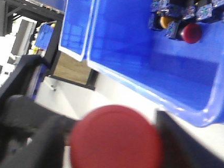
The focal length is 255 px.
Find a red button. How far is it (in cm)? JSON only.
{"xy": [117, 148], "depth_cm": 9.5}
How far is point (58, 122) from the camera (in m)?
0.102
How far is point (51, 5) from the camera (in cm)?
104.6
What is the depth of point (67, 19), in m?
1.023
